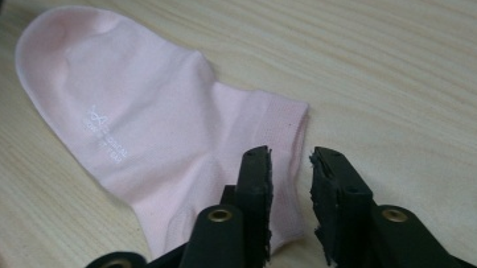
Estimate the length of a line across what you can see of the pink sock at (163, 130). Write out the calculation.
True span ~ 8.3 cm
Opposite edges: (129, 203), (200, 54)
Span in the image = sqrt((200 - 129)**2 + (203 - 54)**2) = 165 px
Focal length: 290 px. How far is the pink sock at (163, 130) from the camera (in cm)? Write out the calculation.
Distance from the camera = focal length * true span / span in the image = 290 * 8.3 / 165 = 14.6 cm
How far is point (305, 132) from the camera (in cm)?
14.0
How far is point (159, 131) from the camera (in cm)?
13.7
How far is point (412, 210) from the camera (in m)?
0.121
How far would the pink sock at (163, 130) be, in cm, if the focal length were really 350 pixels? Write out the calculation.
Distance from the camera = focal length * true span / span in the image = 350 * 8.3 / 165 = 17.6 cm
